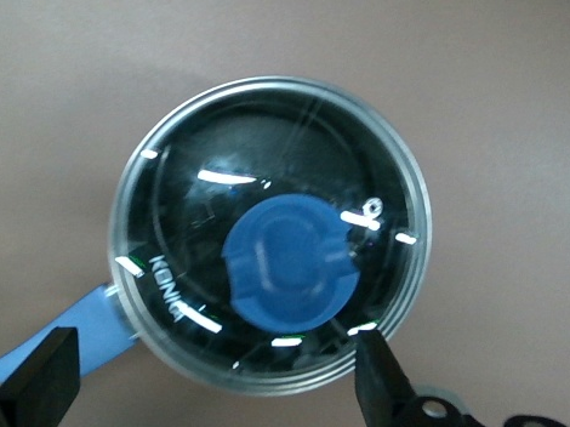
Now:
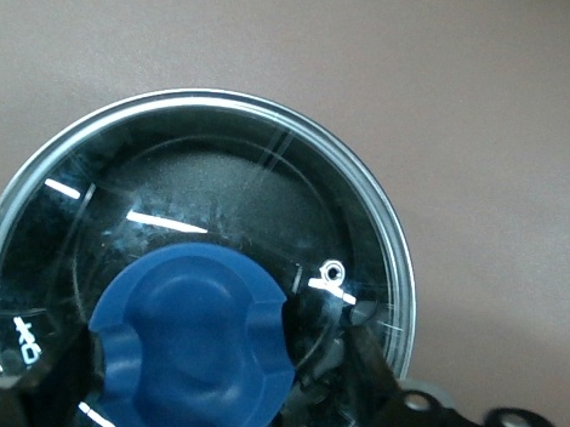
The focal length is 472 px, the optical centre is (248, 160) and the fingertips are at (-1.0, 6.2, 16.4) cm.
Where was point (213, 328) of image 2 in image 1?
[302, 250]
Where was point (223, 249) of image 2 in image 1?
[305, 197]
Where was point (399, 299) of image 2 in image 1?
[417, 224]
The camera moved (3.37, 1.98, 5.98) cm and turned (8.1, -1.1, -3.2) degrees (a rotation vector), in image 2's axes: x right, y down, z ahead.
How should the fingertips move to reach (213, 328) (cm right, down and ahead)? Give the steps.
Same point in image 1: (302, 250)
Lens distortion: small
With the camera's turn undone = (302, 250) rotated by (-8.1, 1.1, 3.2) degrees = (306, 325)
Shift in x = 306 - 213 = 93 px
Pixels from centre = 306 - 248 = 58 px
Depth = (focal length × move right - pixels from centre × move ahead) / shift = (472 × 3.37 - 58 × 5.98) / 93 = (1590.64 - 346.84) / 93 = 1243.8 / 93 = 13.4 cm
Right of the camera = (x - centre x) × depth / focal length = (213 - 248) × 13.4 / 472 = -1.0 cm
Down from the camera = (y - centre y) × depth / focal length = (328 - 160) × 13.4 / 472 = 4.8 cm
From the fingertips = (right, down, depth) - fingertips = (-1.0, 4.8, 13.4) - (-1.0, 6.2, 16.4) = (0.0, -1.4, -3.0) cm
Would the fingertips close on that exact spot? maybe
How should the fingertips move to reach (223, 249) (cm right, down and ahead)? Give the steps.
Same point in image 1: (305, 197)
Lens distortion: small
With the camera's turn undone = (305, 197) rotated by (-8.1, 1.1, 3.2) degrees = (311, 269)
Shift in x = 311 - 223 = 88 px
Pixels from centre = 311 - 248 = 63 px
Depth = (focal length × move right - pixels from centre × move ahead) / shift = (472 × 3.37 - 63 × 5.98) / 88 = (1590.64 - 376.74) / 88 = 1213.9 / 88 = 13.8 cm
Right of the camera = (x - centre x) × depth / focal length = (223 - 248) × 13.8 / 472 = -0.7 cm
Down from the camera = (y - centre y) × depth / focal length = (249 - 160) × 13.8 / 472 = 2.6 cm
From the fingertips = (right, down, depth) - fingertips = (-0.7, 2.6, 13.8) - (-1.0, 6.2, 16.4) = (0.3, -3.6, -2.6) cm
Would the fingertips close on that exact spot? no
